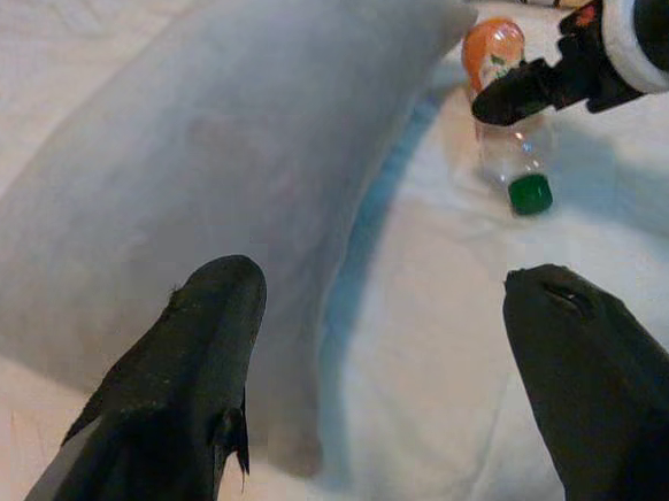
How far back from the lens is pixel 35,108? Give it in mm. 546 millimetres.
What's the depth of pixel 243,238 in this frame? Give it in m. 0.222 metres.
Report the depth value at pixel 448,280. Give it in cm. 33.1 centimetres.
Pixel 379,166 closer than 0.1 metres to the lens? No.
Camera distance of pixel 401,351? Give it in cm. 30.9 centimetres.
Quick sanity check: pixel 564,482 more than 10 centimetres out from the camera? No.
